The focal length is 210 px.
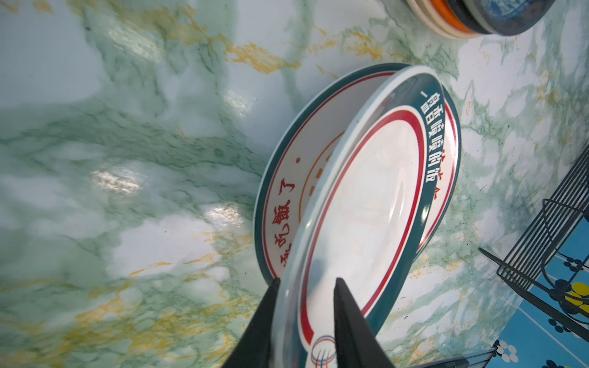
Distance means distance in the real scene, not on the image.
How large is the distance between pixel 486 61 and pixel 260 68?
20.3 cm

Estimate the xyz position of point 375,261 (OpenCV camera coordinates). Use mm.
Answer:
(56, 66, 164)

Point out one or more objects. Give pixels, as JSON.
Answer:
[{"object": "tilted plate", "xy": [366, 197]}]

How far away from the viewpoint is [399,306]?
10.26 inches

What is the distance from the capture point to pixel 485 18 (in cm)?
9.9

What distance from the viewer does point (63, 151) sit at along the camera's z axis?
0.085 metres

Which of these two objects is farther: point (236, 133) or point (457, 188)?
point (457, 188)

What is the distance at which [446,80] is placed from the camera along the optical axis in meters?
0.168

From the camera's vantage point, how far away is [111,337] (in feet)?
0.388

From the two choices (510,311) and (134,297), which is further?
(510,311)

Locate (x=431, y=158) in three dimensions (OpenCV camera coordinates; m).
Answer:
(0.097, -0.010, 0.157)

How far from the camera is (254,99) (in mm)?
110

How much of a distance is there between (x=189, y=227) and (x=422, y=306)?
0.325 m

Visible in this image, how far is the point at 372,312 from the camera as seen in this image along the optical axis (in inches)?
6.46

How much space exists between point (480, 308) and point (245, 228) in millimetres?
530

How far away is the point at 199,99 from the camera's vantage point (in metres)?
0.100

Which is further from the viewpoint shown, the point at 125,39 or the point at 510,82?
the point at 510,82

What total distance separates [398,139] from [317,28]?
7.6cm
